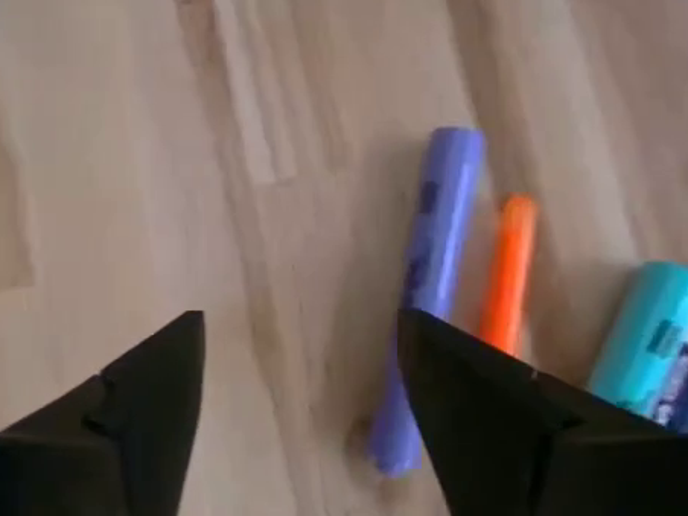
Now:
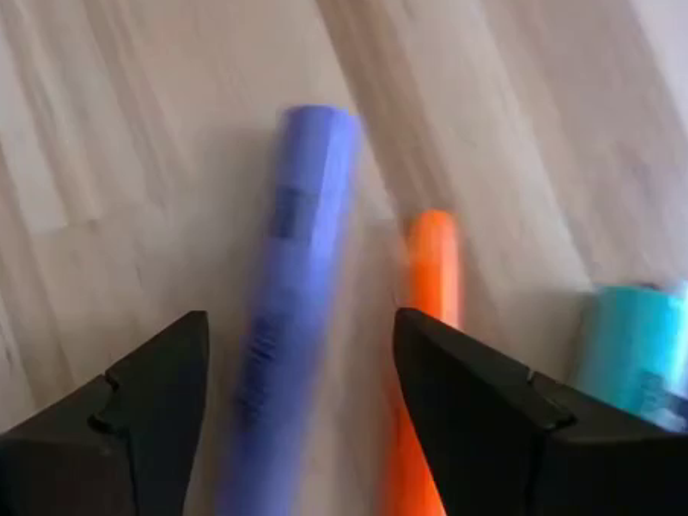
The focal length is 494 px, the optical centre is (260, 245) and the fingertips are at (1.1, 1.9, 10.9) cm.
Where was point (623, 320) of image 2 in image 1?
[654, 286]
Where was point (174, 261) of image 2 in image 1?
[343, 215]
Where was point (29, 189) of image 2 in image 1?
[253, 156]
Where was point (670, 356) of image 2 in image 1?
out of view
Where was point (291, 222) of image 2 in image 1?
[434, 204]
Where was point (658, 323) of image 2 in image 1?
[683, 293]
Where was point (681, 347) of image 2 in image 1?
out of view
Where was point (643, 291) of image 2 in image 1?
[672, 267]
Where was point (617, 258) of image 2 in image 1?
[663, 242]
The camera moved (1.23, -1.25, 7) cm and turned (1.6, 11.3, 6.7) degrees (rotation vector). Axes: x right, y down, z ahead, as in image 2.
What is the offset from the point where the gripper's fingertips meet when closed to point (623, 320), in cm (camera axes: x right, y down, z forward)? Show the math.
In image 1: (654, 286)
Lens distortion: small
Corrected for the turn = (654, 286) rotated by (-1.6, -11.3, -6.7) degrees = (518, 259)
Disparity in x = 518 - 623 = -105 px
Pixels from centre = 518 - 260 = 258 px
Depth = (focal length * move right - pixels from centre * move ahead) / disparity = (494 * 1.23 - 258 * 7) / (-105) = (607.62 - 1806) / (-105) = -1198.38 / (-105) = 11.4 cm
Right of the camera = (x - centre x) * depth / focal length = (623 - 260) * 11.4 / 494 = 8.4 cm
Down from the camera = (y - centre y) * depth / focal length = (320 - 245) * 11.4 / 494 = 1.7 cm
Offset = (right, down, depth) - fingertips = (8.4, 1.7, 11.4) - (1.1, 1.9, 10.9) = (7.3, -0.2, 0.5) cm
If I closed now, would that point be between the fingertips? no
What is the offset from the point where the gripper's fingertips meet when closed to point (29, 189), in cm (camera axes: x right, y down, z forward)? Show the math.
In image 1: (253, 156)
Lens distortion: small
Corrected for the turn = (253, 156) rotated by (-1.6, -11.3, -6.7) degrees = (145, 175)
Disparity in x = 145 - 29 = 116 px
Pixels from centre = 145 - 260 = -115 px
Depth = (focal length * move right - pixels from centre * move ahead) / disparity = (494 * 1.23 - (-115) * 7) / 116 = (607.62 - (-805)) / 116 = 1412.62 / 116 = 12.2 cm
Right of the camera = (x - centre x) * depth / focal length = (29 - 260) * 12.2 / 494 = -5.7 cm
Down from the camera = (y - centre y) * depth / focal length = (189 - 245) * 12.2 / 494 = -1.4 cm
Offset = (right, down, depth) - fingertips = (-5.7, -1.4, 12.2) - (1.1, 1.9, 10.9) = (-6.8, -3.3, 1.3) cm
If I closed now, would that point be between the fingertips? no
